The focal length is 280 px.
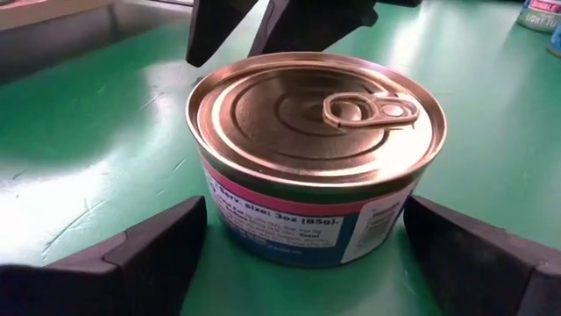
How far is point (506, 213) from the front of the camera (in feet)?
0.392

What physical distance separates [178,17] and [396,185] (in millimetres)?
339

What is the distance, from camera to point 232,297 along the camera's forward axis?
9.2 centimetres

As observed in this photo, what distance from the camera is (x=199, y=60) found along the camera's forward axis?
0.214m

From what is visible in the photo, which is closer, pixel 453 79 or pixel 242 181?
pixel 242 181

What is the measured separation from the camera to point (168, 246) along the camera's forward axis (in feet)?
0.249

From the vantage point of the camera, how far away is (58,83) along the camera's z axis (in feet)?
0.653

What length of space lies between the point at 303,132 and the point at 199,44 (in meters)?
0.161

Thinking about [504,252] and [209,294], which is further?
[209,294]

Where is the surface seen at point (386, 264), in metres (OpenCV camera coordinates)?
(0.037, 0.037, 0.101)

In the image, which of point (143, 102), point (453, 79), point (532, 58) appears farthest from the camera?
point (532, 58)

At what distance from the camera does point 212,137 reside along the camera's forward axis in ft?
0.267

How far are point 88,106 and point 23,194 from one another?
7.4cm

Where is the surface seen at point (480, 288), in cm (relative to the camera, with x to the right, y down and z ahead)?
(5.0, 3.2, 7.0)

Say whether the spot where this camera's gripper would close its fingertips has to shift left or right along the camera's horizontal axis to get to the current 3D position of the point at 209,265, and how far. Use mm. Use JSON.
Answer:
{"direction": "left", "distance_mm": 36}

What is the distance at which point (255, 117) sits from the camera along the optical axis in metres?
0.090

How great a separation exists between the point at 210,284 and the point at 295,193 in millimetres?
49

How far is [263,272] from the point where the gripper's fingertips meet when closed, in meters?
0.028

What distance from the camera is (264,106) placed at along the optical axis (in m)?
0.094

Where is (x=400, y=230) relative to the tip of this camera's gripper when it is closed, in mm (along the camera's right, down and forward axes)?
(37, 9, 3)

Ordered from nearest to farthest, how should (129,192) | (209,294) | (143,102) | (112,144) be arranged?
(209,294), (129,192), (112,144), (143,102)

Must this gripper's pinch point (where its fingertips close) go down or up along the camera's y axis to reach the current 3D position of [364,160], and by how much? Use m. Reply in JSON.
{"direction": "up", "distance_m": 0.019}

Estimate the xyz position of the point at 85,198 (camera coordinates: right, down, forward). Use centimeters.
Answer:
(-8.5, 1.7, 12.1)

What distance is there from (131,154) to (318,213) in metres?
0.112

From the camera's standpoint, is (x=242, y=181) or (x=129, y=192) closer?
(x=242, y=181)

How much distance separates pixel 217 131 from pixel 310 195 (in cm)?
3.4

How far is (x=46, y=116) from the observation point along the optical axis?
0.169 meters
